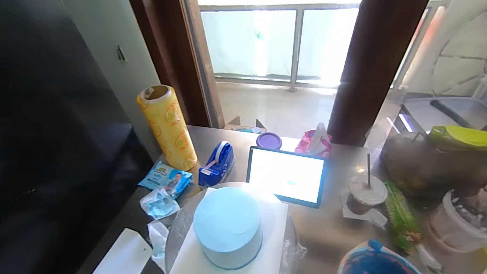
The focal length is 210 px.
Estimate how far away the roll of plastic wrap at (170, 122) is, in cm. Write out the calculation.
Edges: (150, 86), (192, 168)
Real span ≈ 31.0 cm
Apparent span = sqrt((192 - 150)^2 + (168 - 86)^2) = 92 px
Distance = focal length * real span / apparent span = 210 * 31.0 / 92 = 70.8 cm
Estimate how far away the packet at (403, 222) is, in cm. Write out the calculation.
Edges: (384, 183), (413, 248)
Real span ≈ 19.3 cm
Apparent span = sqrt((413 - 384)^2 + (248 - 183)^2) = 71 px
Distance = focal length * real span / apparent span = 210 * 19.3 / 71 = 57.1 cm
